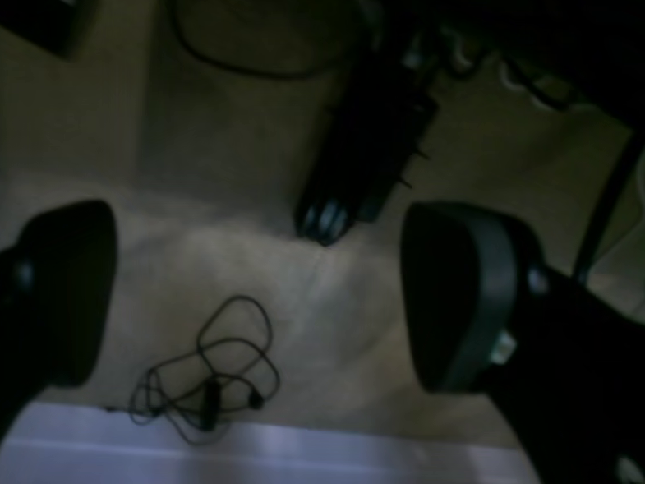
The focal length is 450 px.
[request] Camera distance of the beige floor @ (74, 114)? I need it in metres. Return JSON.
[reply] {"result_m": 0.612}
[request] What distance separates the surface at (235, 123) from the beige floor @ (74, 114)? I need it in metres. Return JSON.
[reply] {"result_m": 0.234}
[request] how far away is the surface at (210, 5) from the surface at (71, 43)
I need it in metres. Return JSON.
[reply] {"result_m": 0.192}
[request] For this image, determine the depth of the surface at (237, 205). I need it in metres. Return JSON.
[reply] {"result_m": 0.746}
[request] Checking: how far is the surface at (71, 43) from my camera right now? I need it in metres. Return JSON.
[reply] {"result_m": 0.561}
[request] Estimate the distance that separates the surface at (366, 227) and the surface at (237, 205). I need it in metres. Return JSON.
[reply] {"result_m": 0.234}
